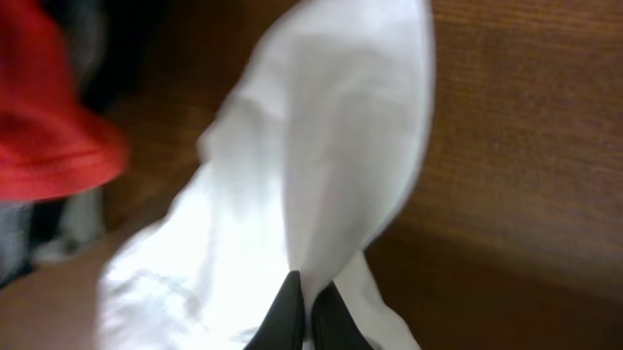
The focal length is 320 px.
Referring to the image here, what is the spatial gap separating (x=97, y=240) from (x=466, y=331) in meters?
0.20

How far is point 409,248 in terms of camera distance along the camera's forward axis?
14.0cm

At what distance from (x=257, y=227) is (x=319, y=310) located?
0.09 m

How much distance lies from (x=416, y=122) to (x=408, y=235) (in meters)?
0.05

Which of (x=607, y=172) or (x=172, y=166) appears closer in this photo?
(x=607, y=172)

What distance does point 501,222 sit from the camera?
0.428 feet

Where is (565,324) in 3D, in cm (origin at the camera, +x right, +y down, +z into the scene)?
(10.4, 6.1, 12.9)

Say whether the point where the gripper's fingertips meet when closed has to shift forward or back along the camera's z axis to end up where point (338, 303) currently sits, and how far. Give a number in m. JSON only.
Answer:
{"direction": "back", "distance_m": 0.024}

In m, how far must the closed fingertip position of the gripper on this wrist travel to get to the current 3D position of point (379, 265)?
0.06

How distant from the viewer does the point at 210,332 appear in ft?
0.55

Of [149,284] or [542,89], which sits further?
[149,284]

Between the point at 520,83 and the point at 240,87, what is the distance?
12.0 cm

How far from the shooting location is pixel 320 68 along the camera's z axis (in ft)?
0.47

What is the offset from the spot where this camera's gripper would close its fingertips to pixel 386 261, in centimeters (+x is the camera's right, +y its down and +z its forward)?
(3.4, 0.5, 4.8)

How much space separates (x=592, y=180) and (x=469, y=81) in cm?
6.0

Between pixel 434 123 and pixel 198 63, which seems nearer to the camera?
pixel 434 123

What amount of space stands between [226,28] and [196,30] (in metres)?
0.02

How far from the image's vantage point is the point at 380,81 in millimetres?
140

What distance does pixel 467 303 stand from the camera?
5.39 inches

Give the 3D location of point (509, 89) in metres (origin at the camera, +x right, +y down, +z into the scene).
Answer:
(0.078, -0.034, 0.125)

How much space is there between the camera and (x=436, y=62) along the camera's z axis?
130 millimetres

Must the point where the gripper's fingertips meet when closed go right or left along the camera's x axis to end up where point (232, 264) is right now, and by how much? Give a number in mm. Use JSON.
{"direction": "left", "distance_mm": 40}

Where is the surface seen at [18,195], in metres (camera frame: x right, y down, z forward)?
(-0.108, 0.007, 0.115)

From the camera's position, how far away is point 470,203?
0.13 meters

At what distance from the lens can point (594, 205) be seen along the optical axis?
0.400 feet
